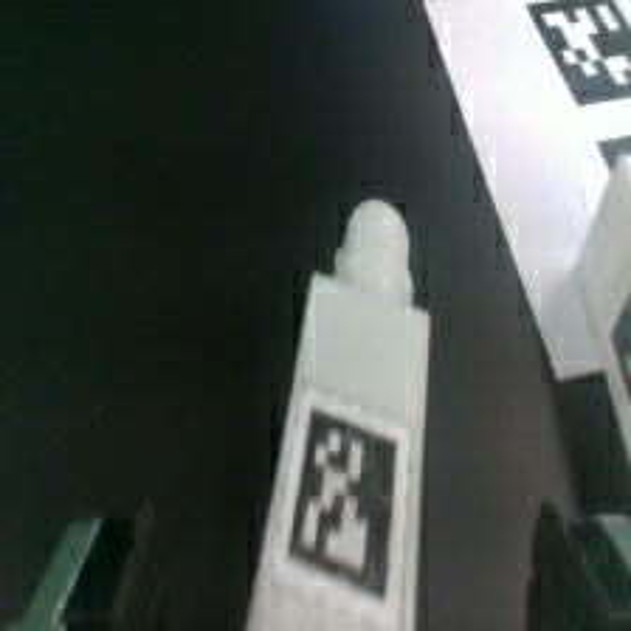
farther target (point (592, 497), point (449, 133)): point (449, 133)
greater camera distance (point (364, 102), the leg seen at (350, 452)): point (364, 102)
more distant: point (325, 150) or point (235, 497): point (325, 150)
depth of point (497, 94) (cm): 19.4
